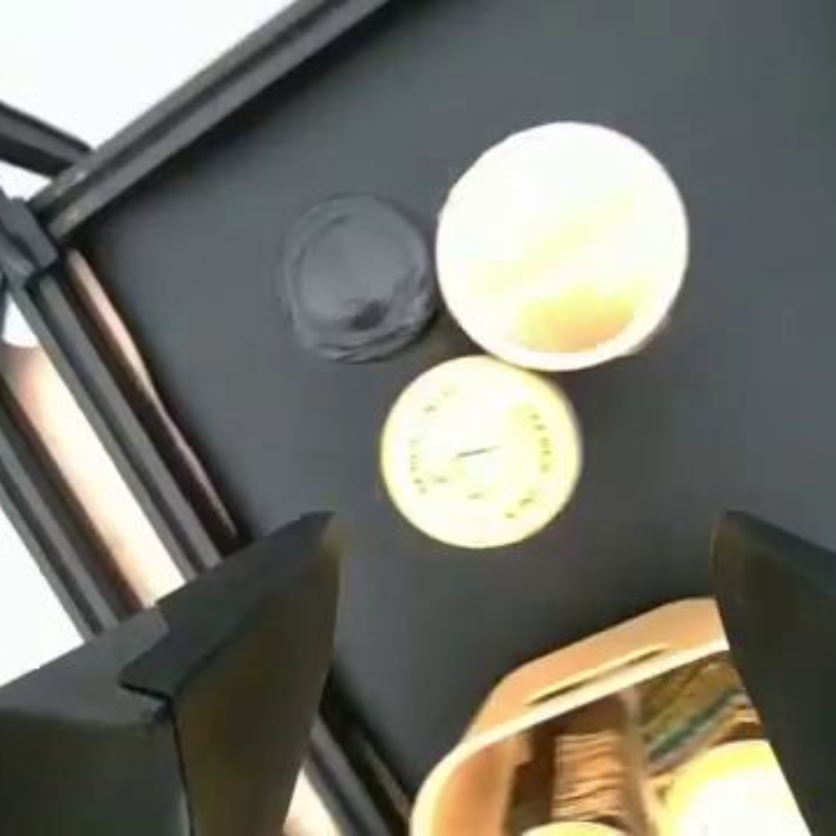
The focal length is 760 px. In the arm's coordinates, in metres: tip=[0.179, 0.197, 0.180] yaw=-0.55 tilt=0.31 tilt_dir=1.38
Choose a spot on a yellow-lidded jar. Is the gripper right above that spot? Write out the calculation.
Yellow-lidded jar: pixel (481, 440)
Going straight down, the gripper lands at: (531, 482)
Error right in the image: about -0.012 m
Error up in the image: about 0.010 m
Image right, in the arm's axes = (cos(yaw), sin(yaw)) = (cos(-0.55), sin(-0.55)) = (0.853, -0.523)
Image up, in the arm's axes = (-sin(yaw), cos(yaw)) = (0.523, 0.853)
Move = error right * image right + error up * image up = -0.012 * (0.853, -0.523) + 0.010 * (0.523, 0.853) = (-0.005, 0.015) m
New position = tip + move = (0.179, 0.197) + (-0.005, 0.015) = (0.174, 0.212) m
Length of the move = sqrt((-0.005)^2 + 0.015^2) = 0.016 m
Lined up (within 0.02 m)? 0.016 < 0.02, so yes
